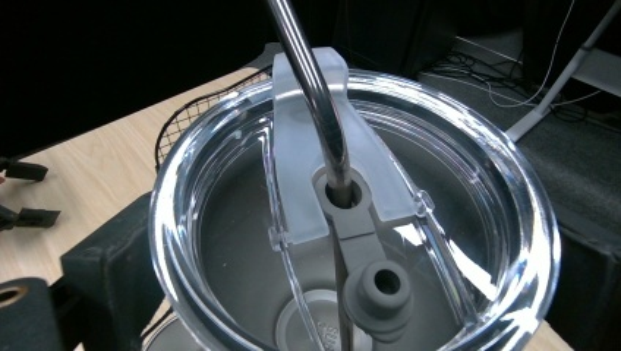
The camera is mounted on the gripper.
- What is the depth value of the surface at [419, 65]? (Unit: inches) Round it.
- approx. 68in
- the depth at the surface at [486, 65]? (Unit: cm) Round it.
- approx. 194cm
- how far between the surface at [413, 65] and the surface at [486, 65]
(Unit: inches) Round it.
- approx. 26in
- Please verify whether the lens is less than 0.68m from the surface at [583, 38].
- no
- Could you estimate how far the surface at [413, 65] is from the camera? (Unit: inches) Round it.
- approx. 64in
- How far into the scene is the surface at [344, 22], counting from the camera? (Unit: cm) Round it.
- approx. 164cm
